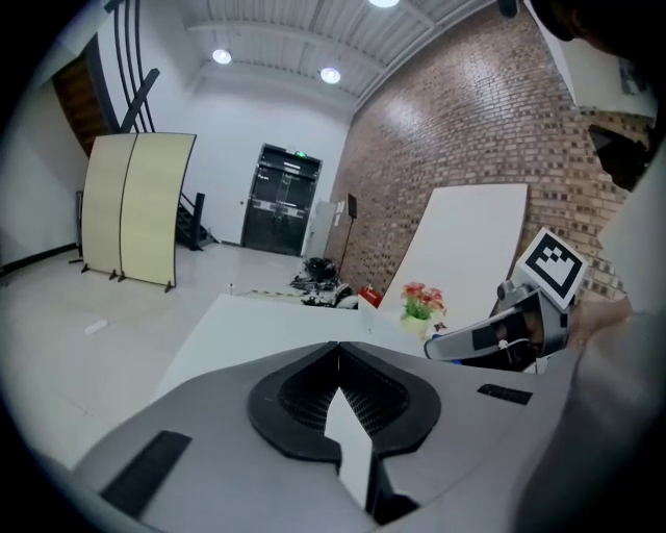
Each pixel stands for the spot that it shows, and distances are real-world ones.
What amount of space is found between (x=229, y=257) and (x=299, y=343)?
3.688 m

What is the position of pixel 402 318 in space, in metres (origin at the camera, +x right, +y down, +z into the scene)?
(0.234, 0.186, 0.515)

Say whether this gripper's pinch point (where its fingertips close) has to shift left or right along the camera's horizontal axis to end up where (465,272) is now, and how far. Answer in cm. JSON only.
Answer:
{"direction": "right", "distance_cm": 87.5}

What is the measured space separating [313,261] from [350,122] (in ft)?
16.798

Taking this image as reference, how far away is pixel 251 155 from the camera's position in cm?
376.5

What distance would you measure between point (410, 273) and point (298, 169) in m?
4.758

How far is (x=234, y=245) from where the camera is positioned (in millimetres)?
4307

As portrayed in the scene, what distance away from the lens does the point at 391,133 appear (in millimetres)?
2213

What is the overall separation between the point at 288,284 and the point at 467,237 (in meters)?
2.558

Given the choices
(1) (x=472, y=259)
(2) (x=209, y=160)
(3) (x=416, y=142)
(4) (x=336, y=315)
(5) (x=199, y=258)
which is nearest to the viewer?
(4) (x=336, y=315)

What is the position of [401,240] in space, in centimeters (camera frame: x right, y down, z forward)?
(79.4, -29.5, 182.0)

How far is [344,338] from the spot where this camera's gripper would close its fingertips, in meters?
0.351

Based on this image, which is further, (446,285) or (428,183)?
(428,183)

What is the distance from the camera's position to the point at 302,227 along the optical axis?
4983 mm

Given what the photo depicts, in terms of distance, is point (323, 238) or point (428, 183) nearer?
point (428, 183)

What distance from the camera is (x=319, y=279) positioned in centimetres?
298.5

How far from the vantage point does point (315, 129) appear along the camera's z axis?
13.546 ft

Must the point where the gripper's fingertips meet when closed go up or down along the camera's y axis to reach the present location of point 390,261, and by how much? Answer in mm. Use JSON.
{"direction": "up", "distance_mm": 97}

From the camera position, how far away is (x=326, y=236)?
4326 mm

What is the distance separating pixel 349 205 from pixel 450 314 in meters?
2.181

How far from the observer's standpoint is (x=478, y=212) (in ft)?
2.990

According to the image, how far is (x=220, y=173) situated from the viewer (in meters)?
3.565

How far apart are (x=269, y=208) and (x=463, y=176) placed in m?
4.786

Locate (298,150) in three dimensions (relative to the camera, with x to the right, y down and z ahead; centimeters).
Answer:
(-116.8, -357.4, 419.1)

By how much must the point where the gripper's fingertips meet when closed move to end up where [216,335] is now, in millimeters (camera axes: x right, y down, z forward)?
(-278, 107, 181)

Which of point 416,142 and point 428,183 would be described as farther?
point 416,142

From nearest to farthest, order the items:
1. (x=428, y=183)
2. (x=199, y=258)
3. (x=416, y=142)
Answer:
(x=428, y=183) → (x=416, y=142) → (x=199, y=258)
